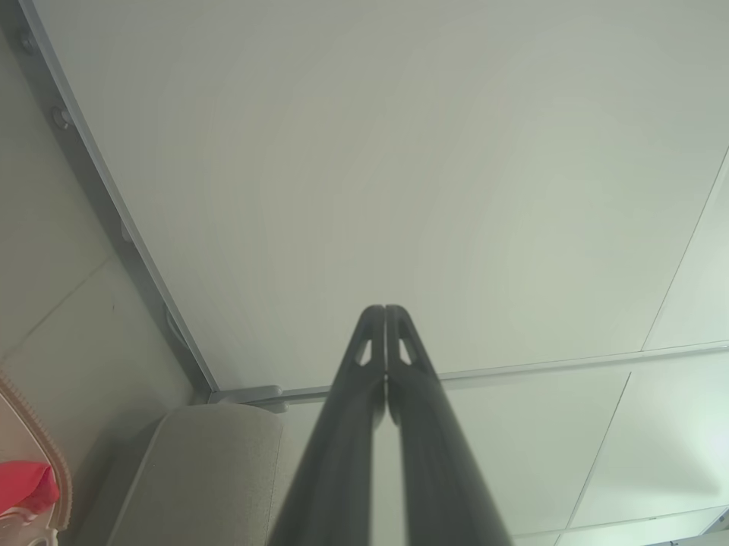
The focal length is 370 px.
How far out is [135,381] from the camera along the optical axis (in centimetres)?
79.6

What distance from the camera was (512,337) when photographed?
2.990 ft

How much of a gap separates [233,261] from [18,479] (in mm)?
469

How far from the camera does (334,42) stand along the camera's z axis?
1.802 feet

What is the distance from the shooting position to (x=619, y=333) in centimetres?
90.0

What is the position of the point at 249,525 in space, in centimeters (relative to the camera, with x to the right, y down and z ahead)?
(-16.0, 35.4, 53.2)

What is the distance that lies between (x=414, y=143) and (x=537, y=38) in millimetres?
243

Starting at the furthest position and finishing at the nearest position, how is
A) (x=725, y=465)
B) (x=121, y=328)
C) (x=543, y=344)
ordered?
(x=725, y=465)
(x=543, y=344)
(x=121, y=328)

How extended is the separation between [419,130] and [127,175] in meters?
0.519

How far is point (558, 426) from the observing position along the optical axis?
1.127 m

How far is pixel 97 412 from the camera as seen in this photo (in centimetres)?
68.4

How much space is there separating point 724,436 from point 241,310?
164.7 cm

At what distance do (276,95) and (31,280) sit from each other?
18.37 inches

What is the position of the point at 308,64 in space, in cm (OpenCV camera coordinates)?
(-8.6, -32.1, 56.8)

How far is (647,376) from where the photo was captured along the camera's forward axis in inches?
39.15

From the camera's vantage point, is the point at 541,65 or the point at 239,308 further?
the point at 239,308

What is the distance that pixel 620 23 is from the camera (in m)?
0.521

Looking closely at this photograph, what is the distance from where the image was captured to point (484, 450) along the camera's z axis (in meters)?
1.182

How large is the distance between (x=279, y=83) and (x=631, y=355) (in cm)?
105.3

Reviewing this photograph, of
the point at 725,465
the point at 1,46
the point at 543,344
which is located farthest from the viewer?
the point at 725,465

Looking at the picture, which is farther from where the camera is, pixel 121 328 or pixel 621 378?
pixel 621 378

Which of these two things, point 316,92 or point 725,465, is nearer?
point 316,92

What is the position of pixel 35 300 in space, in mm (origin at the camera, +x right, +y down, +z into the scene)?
(-500, 42, 583)
